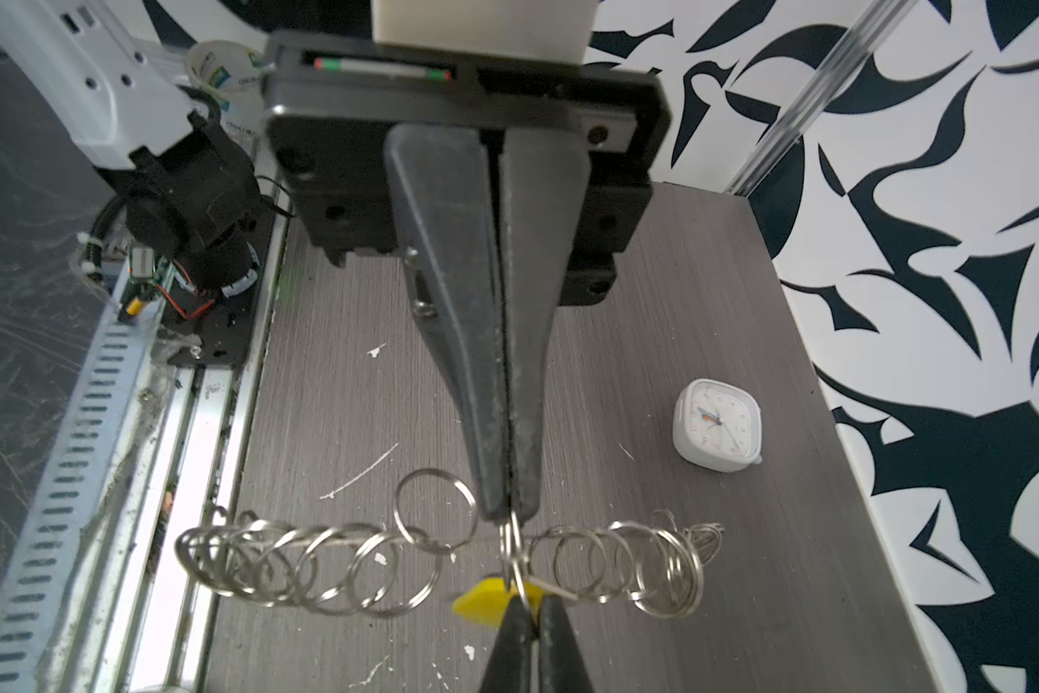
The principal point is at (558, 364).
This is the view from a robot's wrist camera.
Using a camera-centered coordinate system with x right, y forward, z up, where is the yellow tag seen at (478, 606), in centimetres?
(-1.2, 9.0, -4.6)

x, y, z in centimetres of the white clock relative to the camera (x right, y forward, z up)?
(21.3, 48.6, -4.2)

